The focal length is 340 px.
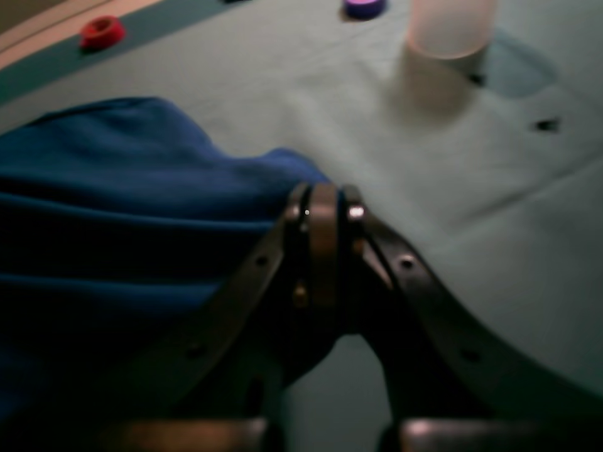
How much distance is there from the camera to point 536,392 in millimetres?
48

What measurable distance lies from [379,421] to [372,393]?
0.044 ft

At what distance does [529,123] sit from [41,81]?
529 mm

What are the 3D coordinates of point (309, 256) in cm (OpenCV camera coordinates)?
(0.3, 0.8, 9.5)

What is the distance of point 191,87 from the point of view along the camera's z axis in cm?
36.8

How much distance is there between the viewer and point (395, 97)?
0.999 feet

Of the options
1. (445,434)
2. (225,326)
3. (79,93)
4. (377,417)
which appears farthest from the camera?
(79,93)

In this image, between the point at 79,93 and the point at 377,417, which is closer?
the point at 377,417

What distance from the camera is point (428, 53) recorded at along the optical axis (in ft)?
1.066

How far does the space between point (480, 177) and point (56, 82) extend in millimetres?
474

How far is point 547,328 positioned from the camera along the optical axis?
183mm

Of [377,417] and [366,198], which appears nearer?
[377,417]

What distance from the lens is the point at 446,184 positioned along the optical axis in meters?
0.246

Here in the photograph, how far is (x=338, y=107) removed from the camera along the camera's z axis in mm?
311

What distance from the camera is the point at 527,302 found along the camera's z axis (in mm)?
192

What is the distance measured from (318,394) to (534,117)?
0.266 m

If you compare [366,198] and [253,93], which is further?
[253,93]

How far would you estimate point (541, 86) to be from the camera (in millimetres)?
278

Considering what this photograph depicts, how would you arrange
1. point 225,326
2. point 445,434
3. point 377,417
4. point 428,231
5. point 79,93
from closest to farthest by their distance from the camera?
point 445,434, point 225,326, point 377,417, point 428,231, point 79,93

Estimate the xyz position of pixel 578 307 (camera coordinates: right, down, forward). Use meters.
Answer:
(0.161, 0.048, 0.185)

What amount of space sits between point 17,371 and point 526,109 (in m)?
0.376

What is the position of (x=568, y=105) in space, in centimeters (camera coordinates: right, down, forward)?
(22.0, -10.0, 26.3)

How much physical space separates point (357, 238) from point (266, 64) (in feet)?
1.072
